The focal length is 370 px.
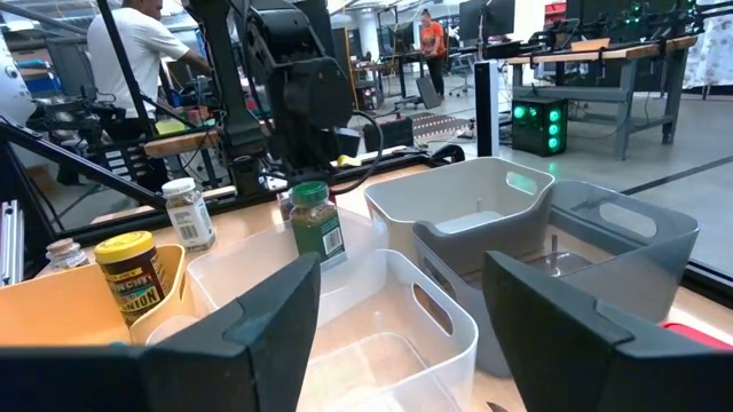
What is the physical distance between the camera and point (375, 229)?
1.338 feet

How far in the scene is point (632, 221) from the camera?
352 millimetres

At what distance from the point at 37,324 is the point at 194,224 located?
232mm

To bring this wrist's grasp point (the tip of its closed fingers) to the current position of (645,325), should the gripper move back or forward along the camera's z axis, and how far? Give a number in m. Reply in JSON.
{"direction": "back", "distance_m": 0.046}

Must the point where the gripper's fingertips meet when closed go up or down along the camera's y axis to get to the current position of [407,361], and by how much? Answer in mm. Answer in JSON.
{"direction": "down", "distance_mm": 112}

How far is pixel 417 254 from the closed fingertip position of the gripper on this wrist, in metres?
0.27

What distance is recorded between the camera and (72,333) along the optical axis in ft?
1.30

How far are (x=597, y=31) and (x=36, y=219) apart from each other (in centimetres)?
368.2

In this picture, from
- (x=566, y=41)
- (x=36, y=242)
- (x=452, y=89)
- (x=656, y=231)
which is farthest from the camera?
(x=452, y=89)

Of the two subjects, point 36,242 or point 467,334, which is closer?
point 467,334

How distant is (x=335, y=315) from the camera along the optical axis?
1.235 ft

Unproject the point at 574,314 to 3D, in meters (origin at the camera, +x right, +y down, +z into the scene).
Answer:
(0.038, 0.020, 0.068)

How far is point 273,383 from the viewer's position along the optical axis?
66 millimetres

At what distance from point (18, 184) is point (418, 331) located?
679 mm

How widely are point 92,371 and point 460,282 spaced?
0.25 metres

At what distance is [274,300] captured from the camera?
0.239ft

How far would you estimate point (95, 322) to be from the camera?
401 millimetres

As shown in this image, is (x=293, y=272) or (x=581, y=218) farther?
(x=581, y=218)

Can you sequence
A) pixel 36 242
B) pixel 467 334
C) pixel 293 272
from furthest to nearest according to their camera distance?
pixel 36 242
pixel 467 334
pixel 293 272

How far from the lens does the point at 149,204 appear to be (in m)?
0.74

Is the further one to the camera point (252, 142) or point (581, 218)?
point (252, 142)

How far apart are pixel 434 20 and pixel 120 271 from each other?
4517 mm

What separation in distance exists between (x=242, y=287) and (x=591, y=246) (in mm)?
385

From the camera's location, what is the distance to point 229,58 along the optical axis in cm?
62.3

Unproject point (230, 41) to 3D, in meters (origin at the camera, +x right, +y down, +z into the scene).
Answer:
(-0.224, -0.275, 0.616)

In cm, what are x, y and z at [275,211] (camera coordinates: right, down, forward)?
(-17.0, 0.9, 70.6)

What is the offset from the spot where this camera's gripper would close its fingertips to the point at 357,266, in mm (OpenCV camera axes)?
(-18, 44, 277)
